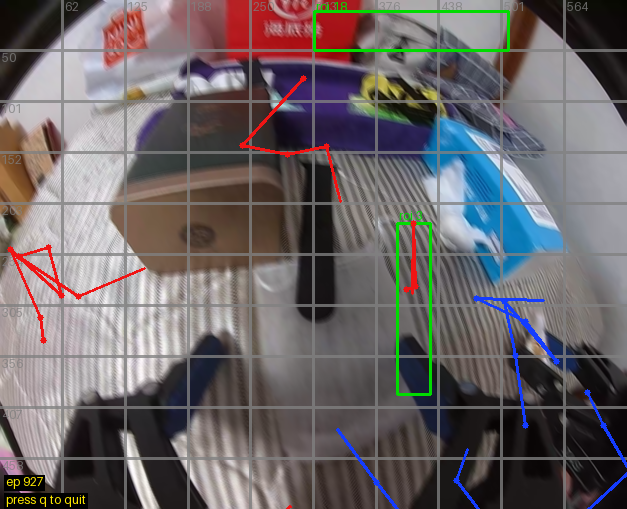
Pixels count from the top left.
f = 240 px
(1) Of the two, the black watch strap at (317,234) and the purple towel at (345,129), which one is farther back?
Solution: The purple towel.
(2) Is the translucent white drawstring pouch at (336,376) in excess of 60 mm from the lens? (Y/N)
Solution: Y.
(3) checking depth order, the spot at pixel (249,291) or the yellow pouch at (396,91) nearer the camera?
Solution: The spot at pixel (249,291).
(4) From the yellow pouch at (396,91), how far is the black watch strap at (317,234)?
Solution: 216 mm.
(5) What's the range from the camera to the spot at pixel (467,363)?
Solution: 124 mm.
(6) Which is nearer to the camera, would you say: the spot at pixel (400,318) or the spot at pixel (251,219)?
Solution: The spot at pixel (251,219).
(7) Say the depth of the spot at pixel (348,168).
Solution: 192 mm.
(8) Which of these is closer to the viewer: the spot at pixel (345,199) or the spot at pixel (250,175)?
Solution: The spot at pixel (250,175).
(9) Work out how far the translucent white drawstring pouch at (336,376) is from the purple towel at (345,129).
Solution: 190 mm.
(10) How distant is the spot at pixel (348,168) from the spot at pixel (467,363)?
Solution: 177 mm.
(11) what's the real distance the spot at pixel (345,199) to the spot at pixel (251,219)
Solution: 94 mm.
